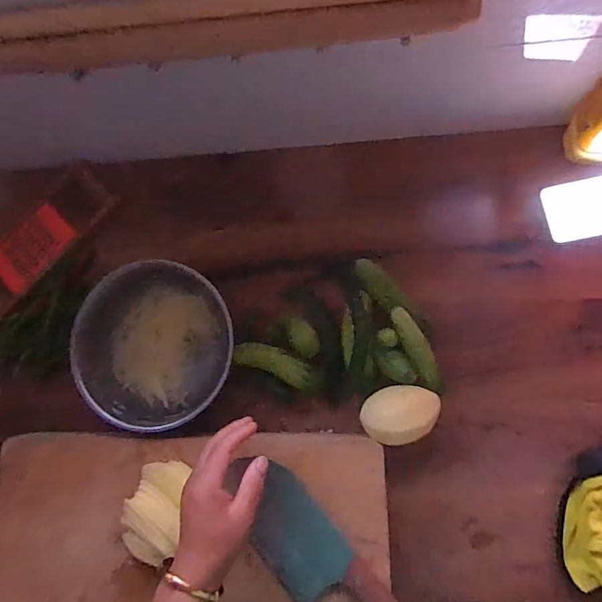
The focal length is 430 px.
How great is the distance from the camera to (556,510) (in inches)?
19.97

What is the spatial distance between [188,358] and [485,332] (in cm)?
39.0

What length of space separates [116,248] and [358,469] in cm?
46.6

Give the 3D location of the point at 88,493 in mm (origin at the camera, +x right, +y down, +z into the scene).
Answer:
(-266, 241, 538)

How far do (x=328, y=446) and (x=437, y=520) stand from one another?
177 mm

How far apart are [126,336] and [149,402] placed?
9.1cm

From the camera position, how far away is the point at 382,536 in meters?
0.470

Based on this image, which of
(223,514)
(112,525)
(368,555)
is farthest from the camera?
(112,525)

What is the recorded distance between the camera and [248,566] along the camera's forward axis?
48.0 cm

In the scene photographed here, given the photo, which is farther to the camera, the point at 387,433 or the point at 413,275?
the point at 413,275

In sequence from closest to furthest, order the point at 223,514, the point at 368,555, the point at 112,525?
the point at 223,514 → the point at 368,555 → the point at 112,525

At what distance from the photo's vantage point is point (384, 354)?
0.526 meters

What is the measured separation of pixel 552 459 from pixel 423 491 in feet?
0.521

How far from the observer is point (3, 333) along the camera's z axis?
580mm

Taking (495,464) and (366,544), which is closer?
(366,544)

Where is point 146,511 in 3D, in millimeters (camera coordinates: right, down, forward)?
(-171, 234, 478)

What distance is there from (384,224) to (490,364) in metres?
0.229

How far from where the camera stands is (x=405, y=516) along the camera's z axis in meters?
0.544

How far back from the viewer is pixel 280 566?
481mm

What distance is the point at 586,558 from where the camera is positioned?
18.74 inches

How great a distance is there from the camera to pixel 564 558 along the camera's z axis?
491mm

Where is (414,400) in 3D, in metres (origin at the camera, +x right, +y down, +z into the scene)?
(0.130, 0.114, 0.491)

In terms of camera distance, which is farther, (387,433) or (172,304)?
(172,304)
